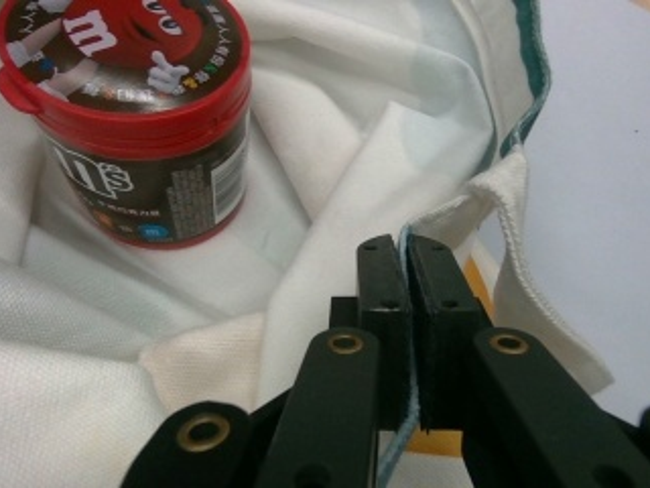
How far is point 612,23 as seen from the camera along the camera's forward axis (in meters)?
0.321

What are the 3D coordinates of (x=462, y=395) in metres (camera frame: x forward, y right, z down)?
(0.076, 0.024, 0.027)

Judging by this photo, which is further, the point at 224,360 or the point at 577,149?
the point at 577,149

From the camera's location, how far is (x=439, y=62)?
0.569ft

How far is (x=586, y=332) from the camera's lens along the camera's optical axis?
19.2 cm

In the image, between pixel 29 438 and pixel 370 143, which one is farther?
pixel 370 143

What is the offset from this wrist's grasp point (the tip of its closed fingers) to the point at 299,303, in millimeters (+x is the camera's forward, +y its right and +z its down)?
(0, -24, 7)

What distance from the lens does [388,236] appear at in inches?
4.21

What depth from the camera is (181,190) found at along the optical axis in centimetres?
14.3

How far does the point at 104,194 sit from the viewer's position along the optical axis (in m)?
0.142

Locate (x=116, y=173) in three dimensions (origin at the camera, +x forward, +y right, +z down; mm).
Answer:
(130, -59, -20)

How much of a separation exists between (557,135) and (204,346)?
22.9 cm

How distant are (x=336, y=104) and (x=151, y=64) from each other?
8.9 cm

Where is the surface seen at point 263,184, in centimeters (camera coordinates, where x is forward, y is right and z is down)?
(19.6, -2.7, -2.6)

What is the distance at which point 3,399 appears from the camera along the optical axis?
0.114m

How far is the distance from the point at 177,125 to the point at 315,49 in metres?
0.092

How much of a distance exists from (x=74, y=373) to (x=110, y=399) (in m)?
0.012

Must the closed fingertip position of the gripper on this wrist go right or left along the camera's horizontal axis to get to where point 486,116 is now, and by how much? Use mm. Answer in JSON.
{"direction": "right", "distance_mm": 43}

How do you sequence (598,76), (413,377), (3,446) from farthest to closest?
1. (598,76)
2. (3,446)
3. (413,377)

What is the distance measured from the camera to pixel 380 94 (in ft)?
0.618

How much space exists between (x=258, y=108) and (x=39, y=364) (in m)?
0.128

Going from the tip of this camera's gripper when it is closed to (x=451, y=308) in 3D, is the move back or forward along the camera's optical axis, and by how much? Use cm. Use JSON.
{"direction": "back", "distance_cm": 3.4}

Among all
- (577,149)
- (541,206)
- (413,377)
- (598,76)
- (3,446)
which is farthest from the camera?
(598,76)

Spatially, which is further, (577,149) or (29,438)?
(577,149)

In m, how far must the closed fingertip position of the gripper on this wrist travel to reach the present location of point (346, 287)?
0.013

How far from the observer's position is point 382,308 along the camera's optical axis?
7.8 cm
